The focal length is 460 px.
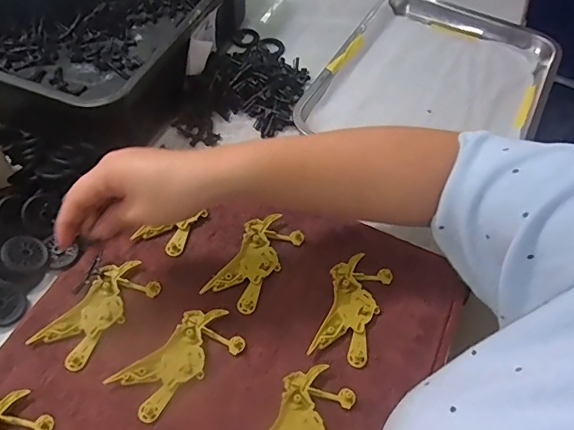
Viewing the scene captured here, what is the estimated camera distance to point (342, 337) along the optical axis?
402 millimetres

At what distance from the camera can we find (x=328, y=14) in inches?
27.49

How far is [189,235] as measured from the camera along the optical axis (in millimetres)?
457

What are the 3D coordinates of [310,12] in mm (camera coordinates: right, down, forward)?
(36, -308, 699)

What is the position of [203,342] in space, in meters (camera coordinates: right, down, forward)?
(-0.071, 0.108, 0.390)

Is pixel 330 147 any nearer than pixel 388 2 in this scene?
Yes

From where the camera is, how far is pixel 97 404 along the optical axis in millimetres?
367

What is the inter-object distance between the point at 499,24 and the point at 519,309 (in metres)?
0.504

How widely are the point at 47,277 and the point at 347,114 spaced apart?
38.2 cm

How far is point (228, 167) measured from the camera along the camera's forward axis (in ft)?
1.096

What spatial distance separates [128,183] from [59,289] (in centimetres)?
15.2

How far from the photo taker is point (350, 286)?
42.7 centimetres

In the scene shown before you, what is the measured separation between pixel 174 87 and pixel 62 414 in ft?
1.184

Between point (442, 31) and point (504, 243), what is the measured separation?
0.473 metres

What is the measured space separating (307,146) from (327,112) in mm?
246

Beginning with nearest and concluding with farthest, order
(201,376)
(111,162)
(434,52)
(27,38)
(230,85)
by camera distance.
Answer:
1. (111,162)
2. (201,376)
3. (230,85)
4. (27,38)
5. (434,52)

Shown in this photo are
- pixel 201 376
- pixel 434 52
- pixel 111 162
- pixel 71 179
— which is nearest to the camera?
pixel 111 162

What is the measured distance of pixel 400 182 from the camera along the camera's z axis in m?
0.365

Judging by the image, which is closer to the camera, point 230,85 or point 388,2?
point 230,85

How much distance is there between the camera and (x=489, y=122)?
580mm

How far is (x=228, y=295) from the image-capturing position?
41.9 centimetres

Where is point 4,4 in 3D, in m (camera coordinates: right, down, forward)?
(-0.367, -0.275, 0.600)

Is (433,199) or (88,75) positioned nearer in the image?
(433,199)
